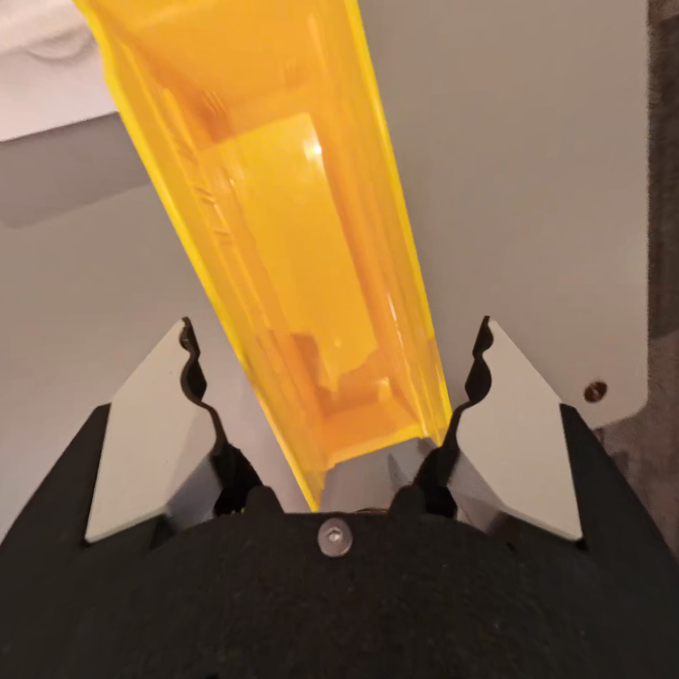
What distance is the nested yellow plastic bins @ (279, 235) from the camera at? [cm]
24.4 cm
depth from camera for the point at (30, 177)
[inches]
10.6 in
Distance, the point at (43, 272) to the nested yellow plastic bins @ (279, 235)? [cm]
26.1 cm
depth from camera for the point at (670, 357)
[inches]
45.1 in
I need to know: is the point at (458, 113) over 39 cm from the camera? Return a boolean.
false
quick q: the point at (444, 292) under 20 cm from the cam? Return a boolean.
false
